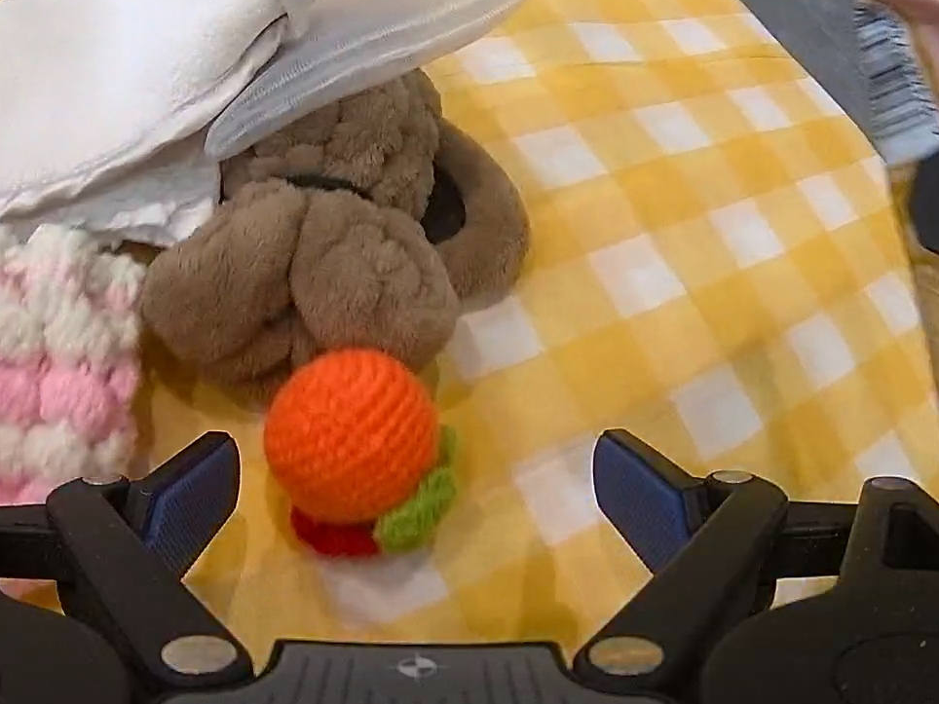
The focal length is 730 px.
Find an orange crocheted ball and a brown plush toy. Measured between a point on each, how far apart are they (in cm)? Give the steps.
Orange crocheted ball: at (353, 433), depth ≈ 15.2 cm
Brown plush toy: at (344, 243), depth ≈ 17.1 cm
Difference in the image plane ≈ 4.1 cm
Depth difference = 17.1 - 15.2 = 1.9 cm
Distance = √(difference in the image plane² + depth difference²) = √(4.1² + 1.9²) = 4.5 cm
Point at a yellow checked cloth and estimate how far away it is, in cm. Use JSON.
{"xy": [656, 166], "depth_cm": 27.3}
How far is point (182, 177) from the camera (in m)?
0.188
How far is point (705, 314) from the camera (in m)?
0.241
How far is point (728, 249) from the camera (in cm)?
25.8
